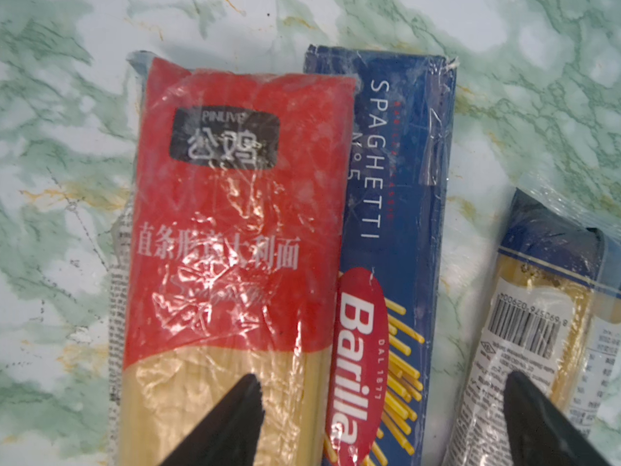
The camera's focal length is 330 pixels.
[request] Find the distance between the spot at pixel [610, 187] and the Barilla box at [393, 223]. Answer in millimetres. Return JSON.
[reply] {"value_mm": 134}
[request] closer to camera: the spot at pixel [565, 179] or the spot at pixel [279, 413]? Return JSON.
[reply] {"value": "spot at pixel [279, 413]"}
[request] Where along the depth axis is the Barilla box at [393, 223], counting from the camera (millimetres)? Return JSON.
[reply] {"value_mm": 147}
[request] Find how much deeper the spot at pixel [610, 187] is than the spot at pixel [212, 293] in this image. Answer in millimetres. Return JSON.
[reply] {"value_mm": 22}
